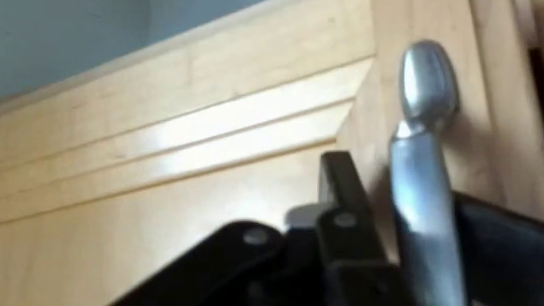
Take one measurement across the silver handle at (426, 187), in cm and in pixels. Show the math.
Actual size ≈ 1.4 cm
Opposite edges: (391, 190), (451, 186)
Size in the image = √((451 − 391)² + (190 − 186)²) = 60 px
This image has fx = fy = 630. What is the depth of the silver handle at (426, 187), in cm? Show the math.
Distance = focal length × actual size / size in the image = 630 × 1.4 / 60 = 14.7 cm
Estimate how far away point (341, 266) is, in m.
0.104
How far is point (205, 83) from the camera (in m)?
0.232
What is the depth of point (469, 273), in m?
0.129
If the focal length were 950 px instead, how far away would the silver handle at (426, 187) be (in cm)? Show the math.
Distance = focal length × actual size / size in the image = 950 × 1.4 / 60 = 22.2 cm
